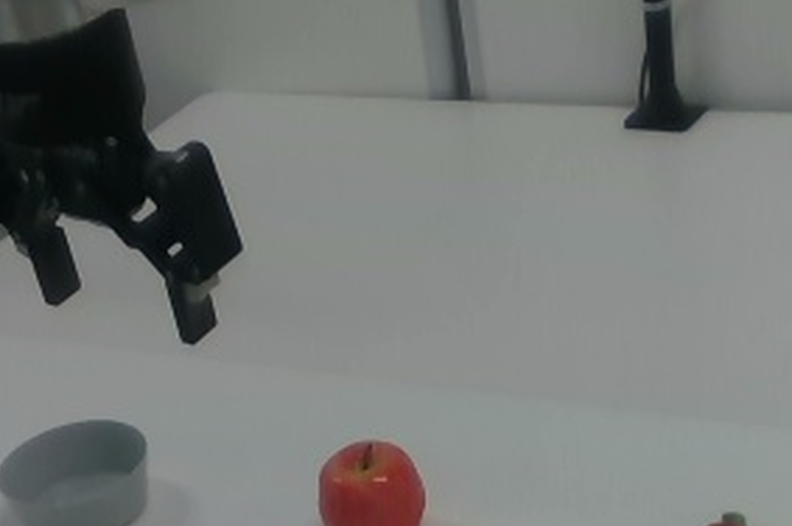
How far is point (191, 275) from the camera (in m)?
0.807
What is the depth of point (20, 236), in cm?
85.4
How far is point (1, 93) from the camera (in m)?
0.752
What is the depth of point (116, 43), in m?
0.757
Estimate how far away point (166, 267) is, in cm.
80.4
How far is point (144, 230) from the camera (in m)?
0.797
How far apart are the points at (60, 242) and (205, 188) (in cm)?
12.5
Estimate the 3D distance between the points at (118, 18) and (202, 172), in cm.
7.7
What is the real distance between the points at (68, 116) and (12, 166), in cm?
10.9
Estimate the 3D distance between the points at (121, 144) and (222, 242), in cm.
6.5
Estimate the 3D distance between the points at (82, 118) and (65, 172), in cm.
5.1
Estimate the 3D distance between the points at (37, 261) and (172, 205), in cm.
12.1
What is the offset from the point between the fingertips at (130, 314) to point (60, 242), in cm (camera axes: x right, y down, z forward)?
-3.7, -3.8, 0.7
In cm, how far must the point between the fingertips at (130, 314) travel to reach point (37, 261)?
5.4
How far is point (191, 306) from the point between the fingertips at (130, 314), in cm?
5.7
